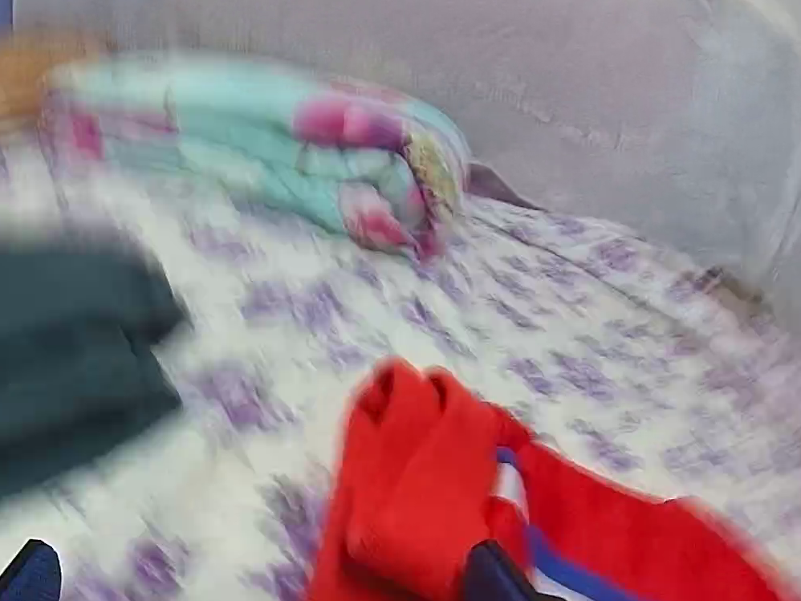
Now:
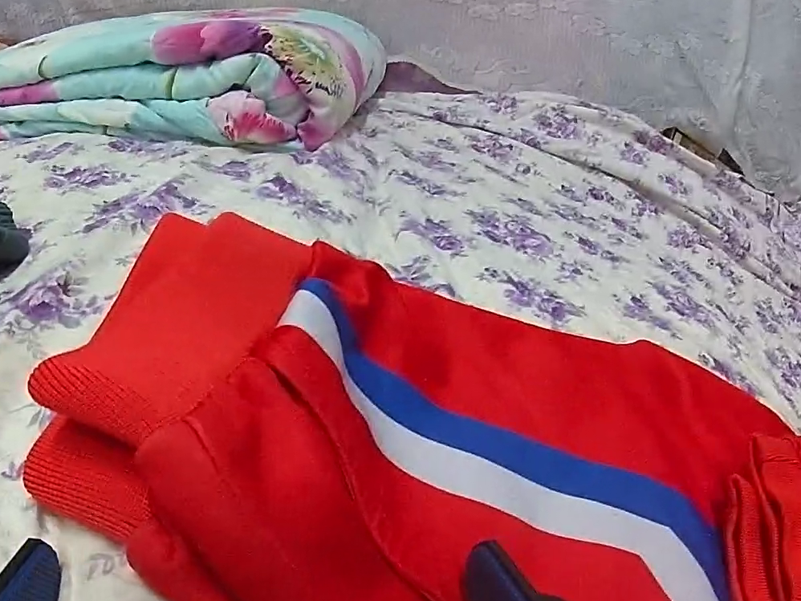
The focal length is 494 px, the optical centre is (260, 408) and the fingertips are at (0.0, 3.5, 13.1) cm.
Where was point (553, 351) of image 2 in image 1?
[627, 507]
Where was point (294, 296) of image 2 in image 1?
[502, 468]
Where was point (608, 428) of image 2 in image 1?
[663, 575]
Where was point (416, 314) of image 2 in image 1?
[547, 474]
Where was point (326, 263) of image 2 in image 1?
[511, 434]
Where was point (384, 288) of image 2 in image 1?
[536, 453]
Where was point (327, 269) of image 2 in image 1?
[512, 439]
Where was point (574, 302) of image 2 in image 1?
[637, 453]
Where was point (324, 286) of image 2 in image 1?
[511, 456]
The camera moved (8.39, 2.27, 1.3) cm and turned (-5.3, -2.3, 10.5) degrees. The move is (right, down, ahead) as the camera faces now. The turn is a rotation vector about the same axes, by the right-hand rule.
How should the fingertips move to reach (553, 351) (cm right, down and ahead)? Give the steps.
Same point in image 1: (627, 507)
Lens distortion: too large to triangulate
Depth ≈ 18.7 cm
Right of the camera ≈ 12.8 cm
Down from the camera ≈ -2.5 cm
From the fingertips = (right, down, depth) - fingertips = (12.8, -2.5, 18.7) - (0.0, 3.5, 13.1) = (12.8, -6.0, 5.6) cm
Between the fingers? no
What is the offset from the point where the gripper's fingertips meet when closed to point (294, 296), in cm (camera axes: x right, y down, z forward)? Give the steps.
Same point in image 1: (502, 468)
Lens distortion: too large to triangulate
Depth ≈ 14.4 cm
Right of the camera = (x - centre x) × depth / focal length = (294 - 260) × 14.4 / 494 = 1.0 cm
Down from the camera = (y - centre y) × depth / focal length = (296 - 408) × 14.4 / 494 = -3.3 cm
From the fingertips = (right, down, depth) - fingertips = (1.0, -3.3, 14.4) - (0.0, 3.5, 13.1) = (1.0, -6.8, 1.3) cm
Between the fingers? no
